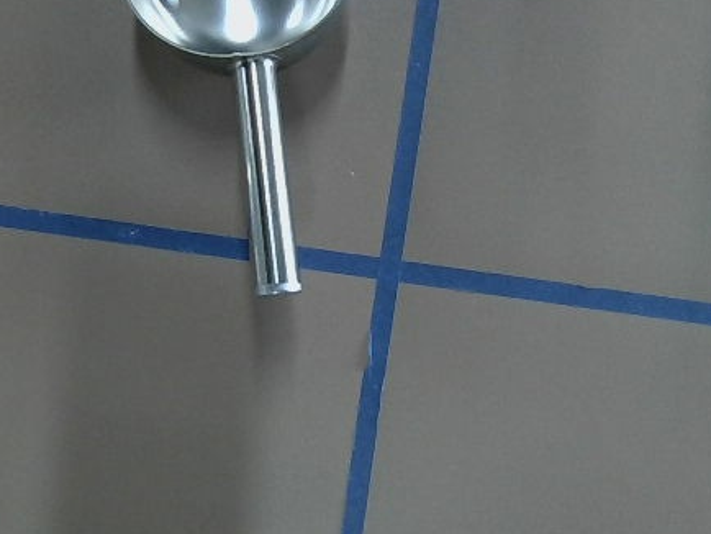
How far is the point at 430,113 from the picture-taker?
13.60 inches

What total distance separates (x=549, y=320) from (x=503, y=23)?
0.14 m

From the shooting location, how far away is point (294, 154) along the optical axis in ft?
1.13

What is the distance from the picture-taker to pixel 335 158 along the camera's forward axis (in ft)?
1.13

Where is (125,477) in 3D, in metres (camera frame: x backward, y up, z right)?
(-0.342, -0.096, -0.105)

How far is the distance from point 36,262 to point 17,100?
75 millimetres

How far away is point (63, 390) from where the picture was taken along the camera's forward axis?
1.118 ft

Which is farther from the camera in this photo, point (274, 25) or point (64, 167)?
point (64, 167)

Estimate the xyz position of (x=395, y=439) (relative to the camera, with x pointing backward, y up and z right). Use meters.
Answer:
(-0.346, -0.078, 0.018)

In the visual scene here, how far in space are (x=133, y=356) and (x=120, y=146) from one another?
96 millimetres

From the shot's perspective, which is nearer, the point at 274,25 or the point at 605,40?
the point at 274,25

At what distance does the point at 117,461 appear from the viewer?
0.34 metres

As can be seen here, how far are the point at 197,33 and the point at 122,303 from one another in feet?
0.41

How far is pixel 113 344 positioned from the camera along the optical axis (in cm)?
34.1

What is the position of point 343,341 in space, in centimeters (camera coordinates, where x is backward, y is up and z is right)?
(-34.5, -3.4, -0.6)

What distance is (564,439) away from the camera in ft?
1.14

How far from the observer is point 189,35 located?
31.0cm

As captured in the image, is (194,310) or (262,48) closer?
(262,48)

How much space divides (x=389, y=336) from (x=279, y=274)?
0.08m

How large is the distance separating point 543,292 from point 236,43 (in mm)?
174

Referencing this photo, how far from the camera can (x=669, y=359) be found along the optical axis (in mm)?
350
